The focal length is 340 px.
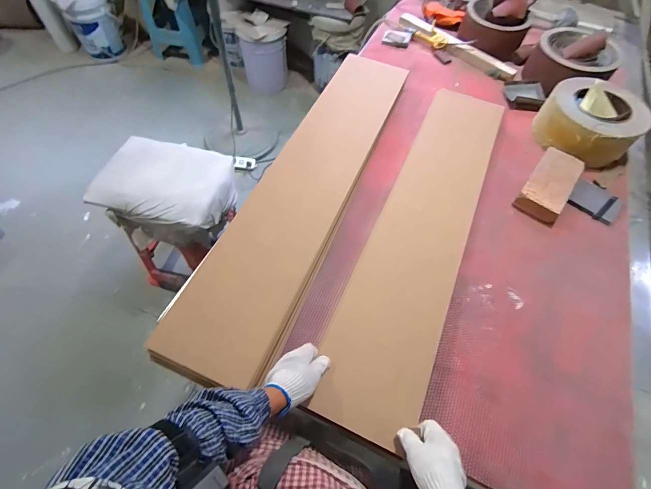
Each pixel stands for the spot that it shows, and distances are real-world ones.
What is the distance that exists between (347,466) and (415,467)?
29.1cm

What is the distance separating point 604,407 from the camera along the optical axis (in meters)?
0.64

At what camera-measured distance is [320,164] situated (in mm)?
849

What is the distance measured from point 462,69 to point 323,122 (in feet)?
2.03

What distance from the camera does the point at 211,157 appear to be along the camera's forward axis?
1179 mm

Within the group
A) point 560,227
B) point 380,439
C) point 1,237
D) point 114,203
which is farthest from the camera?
point 1,237

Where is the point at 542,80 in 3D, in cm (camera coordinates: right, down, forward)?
(72.3, -54.6, 112.2)

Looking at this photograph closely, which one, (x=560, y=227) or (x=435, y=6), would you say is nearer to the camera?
(x=560, y=227)

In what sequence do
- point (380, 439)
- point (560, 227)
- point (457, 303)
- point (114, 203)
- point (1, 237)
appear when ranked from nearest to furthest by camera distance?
point (380, 439) < point (457, 303) < point (560, 227) < point (114, 203) < point (1, 237)

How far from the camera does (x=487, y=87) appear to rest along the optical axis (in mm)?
1119

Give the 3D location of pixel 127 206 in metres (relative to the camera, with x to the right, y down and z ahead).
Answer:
(-0.633, -0.123, 1.077)

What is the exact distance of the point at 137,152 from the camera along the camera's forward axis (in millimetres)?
1161

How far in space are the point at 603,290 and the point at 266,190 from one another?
2.640 ft

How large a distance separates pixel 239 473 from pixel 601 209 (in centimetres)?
99.5

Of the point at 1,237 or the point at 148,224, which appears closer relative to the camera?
the point at 148,224

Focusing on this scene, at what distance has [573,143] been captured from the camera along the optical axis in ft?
3.00

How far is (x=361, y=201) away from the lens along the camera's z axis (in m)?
0.88

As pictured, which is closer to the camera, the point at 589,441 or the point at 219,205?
the point at 589,441

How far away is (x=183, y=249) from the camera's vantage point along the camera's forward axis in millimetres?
1220

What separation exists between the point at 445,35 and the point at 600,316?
1.03 metres

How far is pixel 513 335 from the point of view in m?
0.71

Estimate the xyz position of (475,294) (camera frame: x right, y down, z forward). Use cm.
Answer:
(33.5, 11.1, 74.9)

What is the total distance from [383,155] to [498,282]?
0.46m
